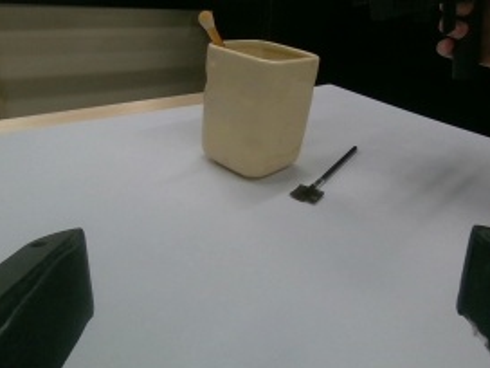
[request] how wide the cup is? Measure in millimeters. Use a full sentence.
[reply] The cup has a width of 96 mm.
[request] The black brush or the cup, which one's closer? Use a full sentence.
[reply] Between the cup and the black brush, the one that comes first in depth is the cup.
